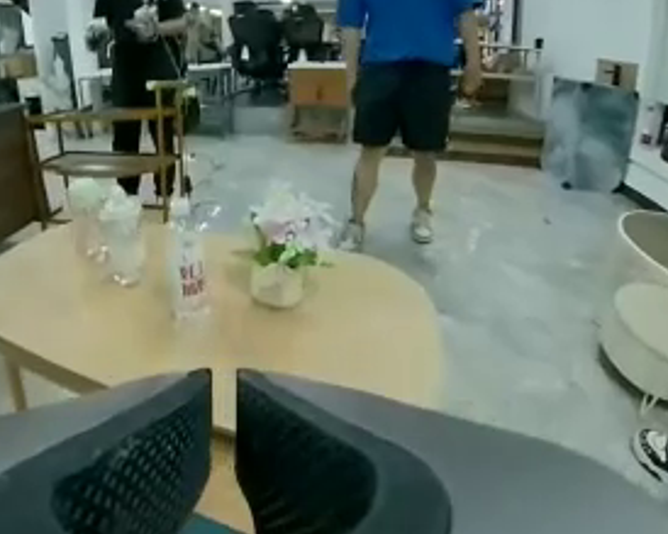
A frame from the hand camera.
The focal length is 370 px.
**Question:** How far is the table at pixel <349, 323> from me, looking through this camera? In millimetres, please.
**Answer:** roughly 675 mm

**Question:** How far is the surface at <398, 359> from me, looking through this camera? In millimetres, please.
**Answer:** roughly 609 mm

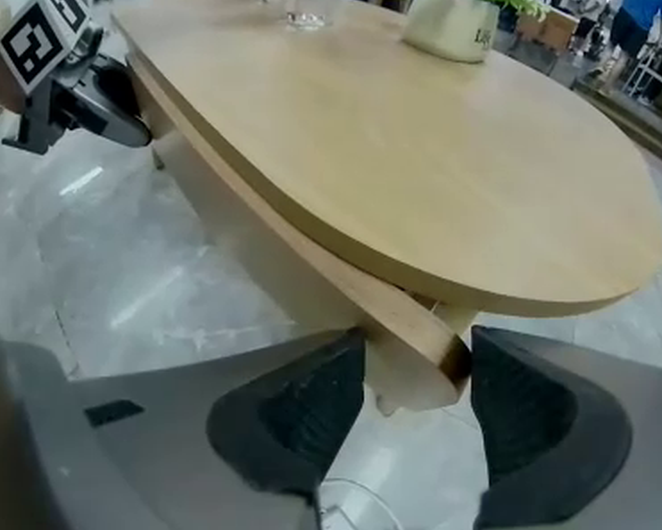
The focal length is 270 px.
**Question:** How far is the small plant pot at pixel <454, 16> from me, looking through this camera? In millimetres, please.
**Answer:** roughly 189 mm

**Question:** How far is the surface at <648, 70> from me, looking through this camera? In millimetres, please.
**Answer:** roughly 1093 mm

